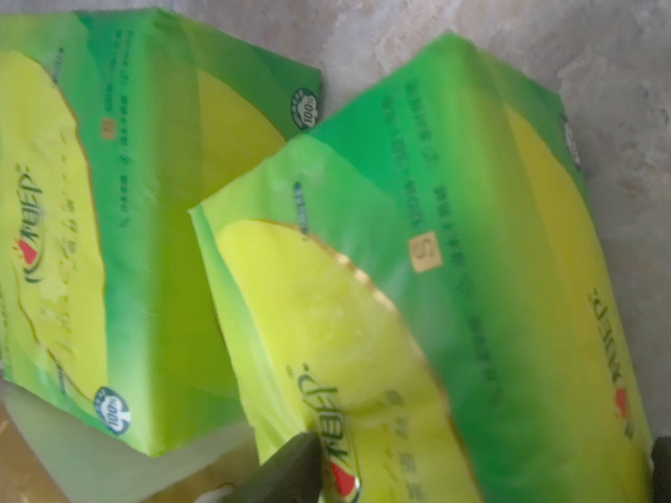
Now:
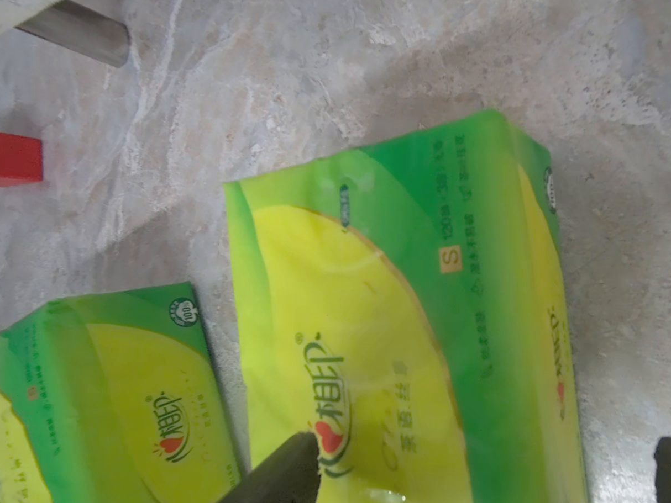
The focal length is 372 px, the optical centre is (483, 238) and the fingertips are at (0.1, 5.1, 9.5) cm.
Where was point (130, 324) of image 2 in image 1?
[245, 96]
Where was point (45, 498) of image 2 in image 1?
[96, 268]
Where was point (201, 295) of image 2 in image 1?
[328, 97]
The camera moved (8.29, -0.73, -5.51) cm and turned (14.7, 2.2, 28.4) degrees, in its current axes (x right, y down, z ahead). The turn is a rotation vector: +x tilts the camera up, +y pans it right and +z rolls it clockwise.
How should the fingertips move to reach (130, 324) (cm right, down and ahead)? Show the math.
In image 1: (245, 96)
Lens distortion: small
Corrected for the turn = (245, 96) rotated by (-14.7, -2.2, -28.4) degrees = (214, 323)
Shift in x = 214 − 130 = 84 px
Pixels from centre = 214 − 483 = -269 px
Depth = (focal length × move right − pixels from centre × move ahead) / shift = (372 × 8.29 − (-269) × (-5.51)) / 84 = (3083.88 − 1482.19) / 84 = 1601.69 / 84 = 19.1 cm
Right of the camera ≈ -18.2 cm
Down from the camera ≈ 4.1 cm
Offset = (right, down, depth) − fingertips = (-18.2, 4.1, 19.1) − (0.1, 5.1, 9.5) = (-18.3, -1.0, 9.6) cm
Between the fingers? no
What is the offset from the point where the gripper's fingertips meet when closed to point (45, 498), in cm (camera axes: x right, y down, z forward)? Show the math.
In image 1: (96, 268)
Lens distortion: small, but non-square pixels can throw off triangulation
Estimated depth ≈ 15.7 cm
Right of the camera ≈ -18.6 cm
Down from the camera ≈ 10.2 cm
Offset = (right, down, depth) − fingertips = (-18.6, 10.2, 15.7) − (0.1, 5.1, 9.5) = (-18.7, 5.1, 6.2) cm
Between the fingers? no
